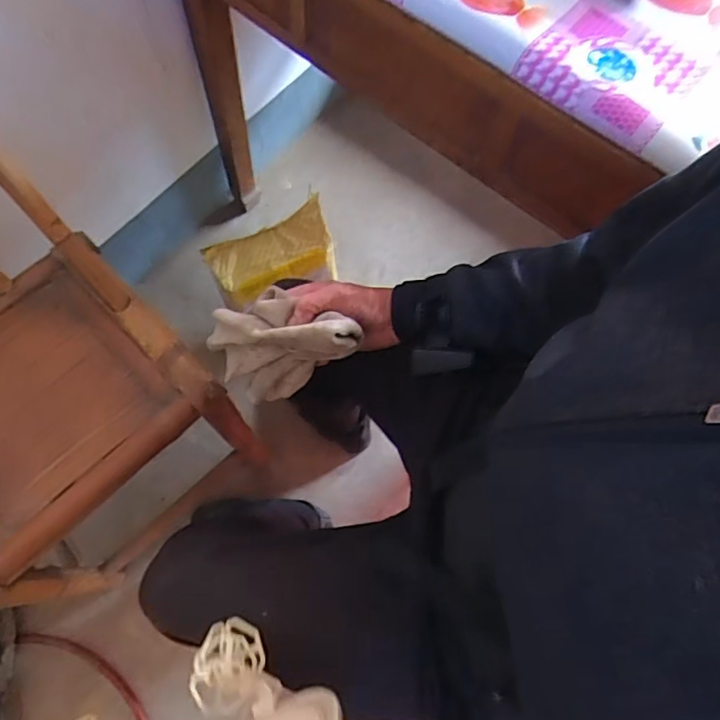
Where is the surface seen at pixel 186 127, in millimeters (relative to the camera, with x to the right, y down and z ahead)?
(-351, -470, 1108)

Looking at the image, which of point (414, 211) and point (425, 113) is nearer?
point (425, 113)

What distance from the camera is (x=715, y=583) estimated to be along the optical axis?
0.197 m

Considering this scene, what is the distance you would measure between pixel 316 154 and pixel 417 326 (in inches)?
38.93

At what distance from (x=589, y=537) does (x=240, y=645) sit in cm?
44.0

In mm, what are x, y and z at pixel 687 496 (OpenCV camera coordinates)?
(131, 55, 220)

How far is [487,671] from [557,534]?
0.852ft

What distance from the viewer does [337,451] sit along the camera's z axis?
1210 mm

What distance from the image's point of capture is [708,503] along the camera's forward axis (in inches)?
8.34

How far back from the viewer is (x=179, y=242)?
1.285 metres

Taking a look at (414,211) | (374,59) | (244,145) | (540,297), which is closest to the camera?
(540,297)

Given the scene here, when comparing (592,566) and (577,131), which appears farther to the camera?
(577,131)

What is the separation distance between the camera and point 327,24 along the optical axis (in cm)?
68.8

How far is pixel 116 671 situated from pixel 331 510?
51.4 cm

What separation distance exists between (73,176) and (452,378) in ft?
2.813

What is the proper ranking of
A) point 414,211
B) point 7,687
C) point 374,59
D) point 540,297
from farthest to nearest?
1. point 414,211
2. point 7,687
3. point 374,59
4. point 540,297

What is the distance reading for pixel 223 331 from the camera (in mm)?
628

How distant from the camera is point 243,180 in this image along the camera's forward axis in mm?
1313

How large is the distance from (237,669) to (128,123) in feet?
3.062

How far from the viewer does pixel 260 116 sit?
4.006 ft

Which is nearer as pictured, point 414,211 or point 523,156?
point 523,156

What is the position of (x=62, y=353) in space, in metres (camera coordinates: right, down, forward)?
(-0.427, -0.010, 0.788)

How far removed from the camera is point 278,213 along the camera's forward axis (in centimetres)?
142.0
